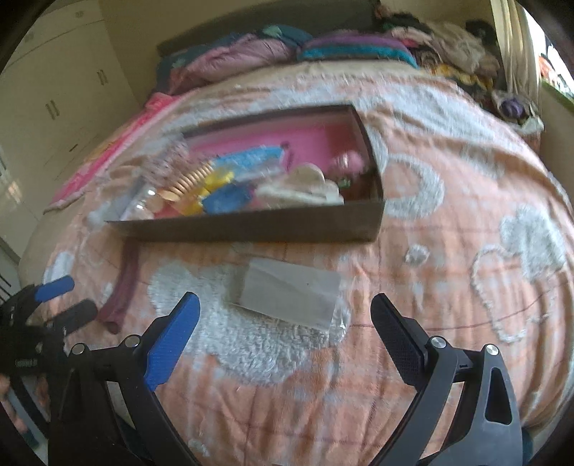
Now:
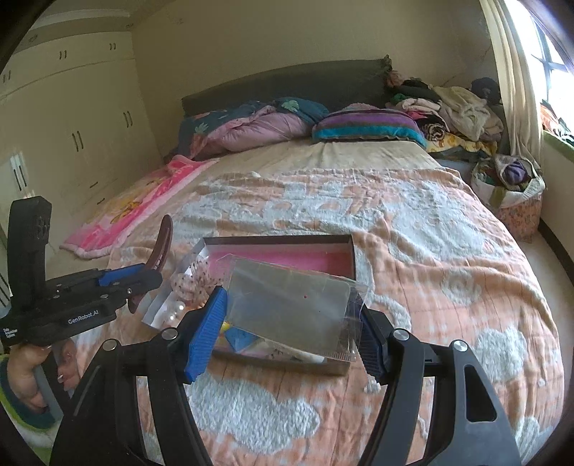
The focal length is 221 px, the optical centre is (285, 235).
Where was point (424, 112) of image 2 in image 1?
[416, 42]
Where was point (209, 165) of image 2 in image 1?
[189, 95]
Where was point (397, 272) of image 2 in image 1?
[409, 139]
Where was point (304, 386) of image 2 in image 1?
[319, 260]
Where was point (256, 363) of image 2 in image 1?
[244, 233]
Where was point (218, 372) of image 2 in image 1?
[194, 261]
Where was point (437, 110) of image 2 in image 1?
[429, 41]
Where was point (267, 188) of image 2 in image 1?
[251, 94]
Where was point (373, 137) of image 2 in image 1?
[362, 57]
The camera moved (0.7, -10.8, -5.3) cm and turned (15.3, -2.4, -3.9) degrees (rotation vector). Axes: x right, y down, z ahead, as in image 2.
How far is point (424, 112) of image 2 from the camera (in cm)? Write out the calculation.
Same point in image 1: (416, 42)
Lens distortion: too large to triangulate
Depth ≈ 110.7 cm
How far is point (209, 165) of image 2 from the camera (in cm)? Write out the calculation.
Same point in image 1: (189, 95)
Lens distortion: too large to triangulate
Depth ≈ 117.4 cm
